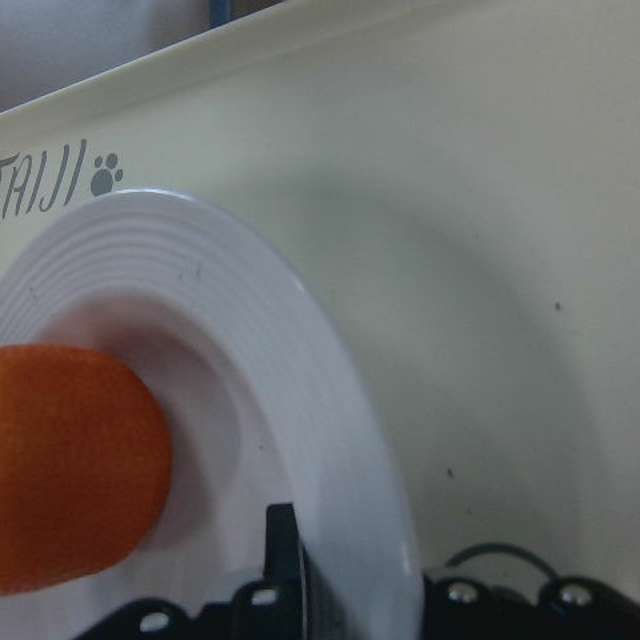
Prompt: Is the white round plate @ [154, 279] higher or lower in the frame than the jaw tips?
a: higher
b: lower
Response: a: higher

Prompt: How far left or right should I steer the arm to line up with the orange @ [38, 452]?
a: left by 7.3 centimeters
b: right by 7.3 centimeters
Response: a: left by 7.3 centimeters

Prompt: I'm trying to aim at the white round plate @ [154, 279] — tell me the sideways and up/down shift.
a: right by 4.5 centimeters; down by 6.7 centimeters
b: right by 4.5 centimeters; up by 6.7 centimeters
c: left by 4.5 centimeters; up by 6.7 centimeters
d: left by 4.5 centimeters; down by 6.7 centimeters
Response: c: left by 4.5 centimeters; up by 6.7 centimeters

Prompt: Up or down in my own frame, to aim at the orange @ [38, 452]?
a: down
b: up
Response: b: up

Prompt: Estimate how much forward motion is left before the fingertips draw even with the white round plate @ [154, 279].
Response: 1.4 centimeters

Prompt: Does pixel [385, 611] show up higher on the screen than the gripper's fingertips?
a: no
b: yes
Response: a: no

